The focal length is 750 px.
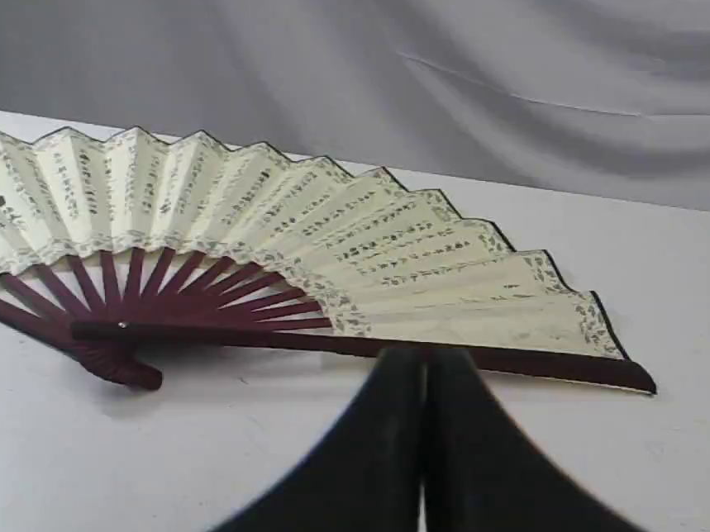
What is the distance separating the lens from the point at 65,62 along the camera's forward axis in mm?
1418

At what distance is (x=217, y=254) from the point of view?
51.0 cm

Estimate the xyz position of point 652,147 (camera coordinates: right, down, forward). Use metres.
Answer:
(0.591, -0.235, 1.434)

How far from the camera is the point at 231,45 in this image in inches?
54.41

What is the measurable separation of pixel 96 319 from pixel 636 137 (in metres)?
1.24

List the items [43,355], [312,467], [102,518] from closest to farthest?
[312,467] < [102,518] < [43,355]

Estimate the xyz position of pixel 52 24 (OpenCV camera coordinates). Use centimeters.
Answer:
(-54.0, -43.5, 138.2)

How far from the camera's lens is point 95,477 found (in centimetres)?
35.8

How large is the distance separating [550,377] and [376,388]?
372 mm

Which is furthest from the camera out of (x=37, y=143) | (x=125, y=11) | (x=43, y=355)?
(x=125, y=11)

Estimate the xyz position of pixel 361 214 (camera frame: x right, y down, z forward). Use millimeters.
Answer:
(5, -40, 584)

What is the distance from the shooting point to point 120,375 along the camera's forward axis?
0.39 meters

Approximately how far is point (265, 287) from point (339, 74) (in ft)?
3.27

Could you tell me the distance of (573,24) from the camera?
1.32m

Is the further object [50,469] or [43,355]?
[43,355]

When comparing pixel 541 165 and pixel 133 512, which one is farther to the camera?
pixel 541 165

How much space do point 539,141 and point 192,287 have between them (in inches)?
43.65

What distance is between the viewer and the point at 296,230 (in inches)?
21.58

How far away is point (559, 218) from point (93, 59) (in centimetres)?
107.5

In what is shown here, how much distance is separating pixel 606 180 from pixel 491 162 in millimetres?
240

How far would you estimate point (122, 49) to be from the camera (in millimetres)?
1400

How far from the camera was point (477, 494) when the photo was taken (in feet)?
0.24
